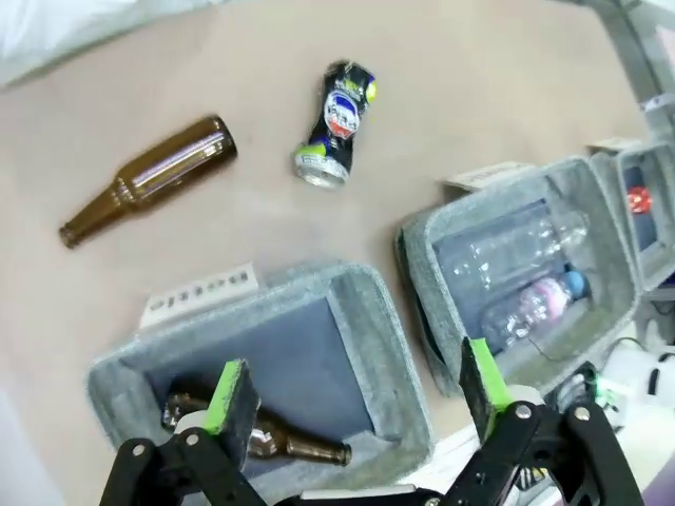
Is pixel (270, 387) less than 16 centimetres from the camera?
A) No B) Yes
A
Is pixel (315, 472) less than 80 centimetres from the camera?
A) Yes B) No
A
Is pixel (313, 352) less than 60 centimetres from the camera?
A) Yes B) No
A
Is pixel (314, 79) less than 20 centimetres from the camera?
A) Yes B) No
B
Is pixel (93, 155) less than 80 centimetres from the camera?
A) Yes B) No
A
Is pixel (326, 394) less than 20 centimetres from the camera?
A) No B) Yes
A
Find the depth of pixel (313, 42).
A) 78.5 centimetres B) 21.7 centimetres C) 41.3 centimetres
C
